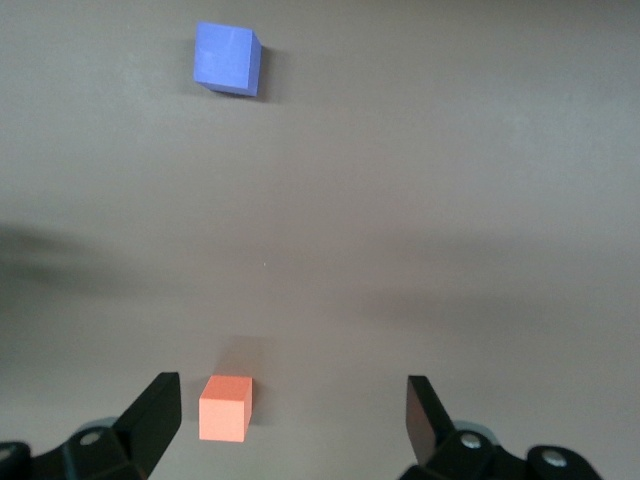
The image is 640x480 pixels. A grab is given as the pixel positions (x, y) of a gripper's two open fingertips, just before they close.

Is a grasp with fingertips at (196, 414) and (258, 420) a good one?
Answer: Yes

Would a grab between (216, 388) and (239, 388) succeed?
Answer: No

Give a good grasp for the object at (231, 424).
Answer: [[198, 392], [254, 420]]

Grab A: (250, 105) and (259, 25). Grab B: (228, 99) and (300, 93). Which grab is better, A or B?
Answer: A

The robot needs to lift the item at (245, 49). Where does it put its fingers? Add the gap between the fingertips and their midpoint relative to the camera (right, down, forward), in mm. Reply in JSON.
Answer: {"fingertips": [[232, 102], [244, 23]], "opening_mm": 86, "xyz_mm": [-96, -202, 437]}

